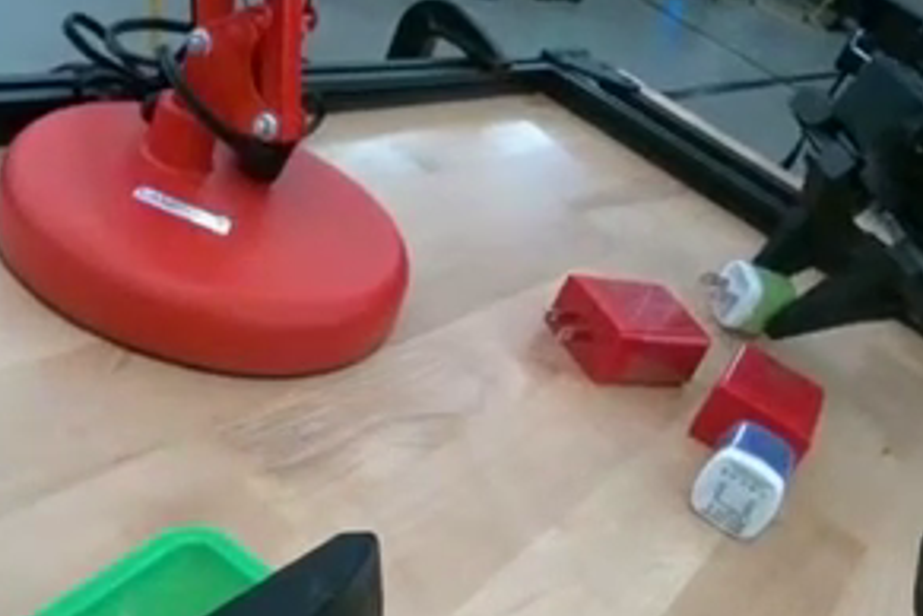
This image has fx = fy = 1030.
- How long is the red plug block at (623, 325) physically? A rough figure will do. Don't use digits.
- seven centimetres
